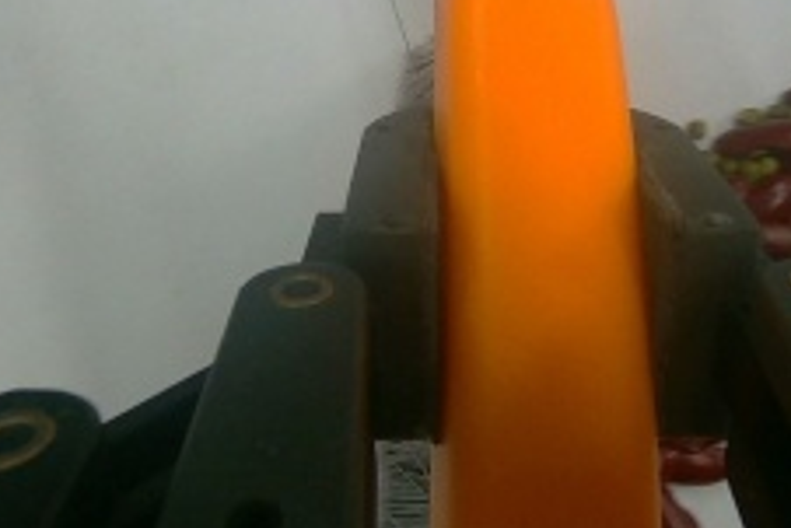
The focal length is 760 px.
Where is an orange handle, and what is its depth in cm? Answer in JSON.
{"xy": [547, 470], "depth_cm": 7.9}
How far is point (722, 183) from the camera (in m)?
0.087
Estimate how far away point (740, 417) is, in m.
0.078
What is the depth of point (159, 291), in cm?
14.9
